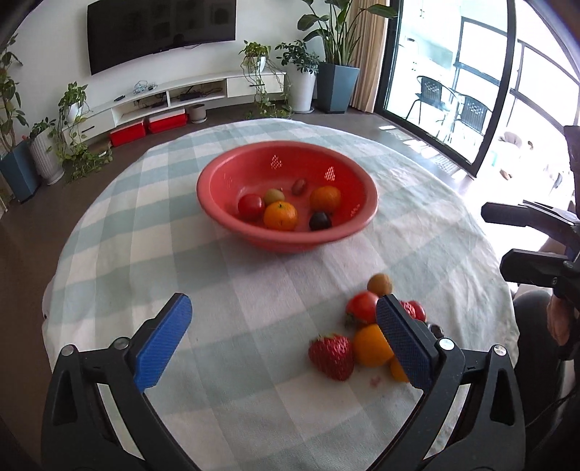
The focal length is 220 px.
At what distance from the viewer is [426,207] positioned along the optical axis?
306 mm

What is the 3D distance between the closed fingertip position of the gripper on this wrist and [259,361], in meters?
0.077

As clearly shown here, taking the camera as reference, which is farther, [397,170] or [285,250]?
[397,170]

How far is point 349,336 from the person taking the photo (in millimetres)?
175

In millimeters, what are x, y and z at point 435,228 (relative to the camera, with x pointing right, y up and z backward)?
(223, 5, -274)

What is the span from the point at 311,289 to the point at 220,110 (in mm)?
2281

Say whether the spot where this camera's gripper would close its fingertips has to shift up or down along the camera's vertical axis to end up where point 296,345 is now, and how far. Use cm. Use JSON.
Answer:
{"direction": "down", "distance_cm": 6.0}

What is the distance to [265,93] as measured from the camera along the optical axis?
5.460ft

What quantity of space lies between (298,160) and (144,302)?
0.865 feet

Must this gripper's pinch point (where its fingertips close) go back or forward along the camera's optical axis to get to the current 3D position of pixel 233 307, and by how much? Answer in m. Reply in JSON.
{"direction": "forward", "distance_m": 0.060}

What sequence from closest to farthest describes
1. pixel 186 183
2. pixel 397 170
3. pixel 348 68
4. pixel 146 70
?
1. pixel 186 183
2. pixel 397 170
3. pixel 146 70
4. pixel 348 68

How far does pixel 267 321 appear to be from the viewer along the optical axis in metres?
0.184

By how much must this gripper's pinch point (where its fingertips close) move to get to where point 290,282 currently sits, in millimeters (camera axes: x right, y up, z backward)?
(7, -13, -82)

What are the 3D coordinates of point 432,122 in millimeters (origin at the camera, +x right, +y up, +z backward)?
(1662, 1217, -1857)

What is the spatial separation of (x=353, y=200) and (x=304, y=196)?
0.073m

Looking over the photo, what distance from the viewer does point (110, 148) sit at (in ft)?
4.686

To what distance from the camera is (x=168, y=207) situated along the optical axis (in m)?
0.277

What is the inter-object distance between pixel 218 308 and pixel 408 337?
0.161 meters

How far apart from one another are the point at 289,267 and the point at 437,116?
2630 millimetres

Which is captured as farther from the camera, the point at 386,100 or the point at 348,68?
the point at 386,100

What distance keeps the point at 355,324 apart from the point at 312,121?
1.981 metres

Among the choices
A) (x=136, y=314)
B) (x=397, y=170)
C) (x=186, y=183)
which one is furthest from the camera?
(x=397, y=170)

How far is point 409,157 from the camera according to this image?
1509 millimetres

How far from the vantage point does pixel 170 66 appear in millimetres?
1403

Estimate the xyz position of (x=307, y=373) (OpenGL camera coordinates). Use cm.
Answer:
(2.0, -11.3, -15.3)

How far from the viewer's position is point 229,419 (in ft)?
0.397

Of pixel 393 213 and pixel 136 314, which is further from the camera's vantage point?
pixel 393 213
